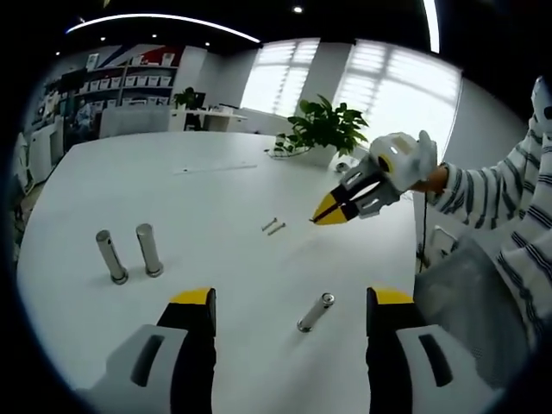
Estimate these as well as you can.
Q: farther from camera: pixel column 294, row 242 or pixel column 360, row 335?
A: Pixel column 294, row 242 lies farther out.
Q: What is the direct line distance between pixel column 159, row 98 and pixel column 179, row 91 in m?
A: Looks like 0.56 meters.
Q: In the actual world, pixel column 219, row 116 is how far from pixel column 264, row 73 in m?
A: Estimated: 1.44 meters.
Q: Depth of pixel column 264, row 73 from the viewer in m?
A: I'd say 3.03 meters.
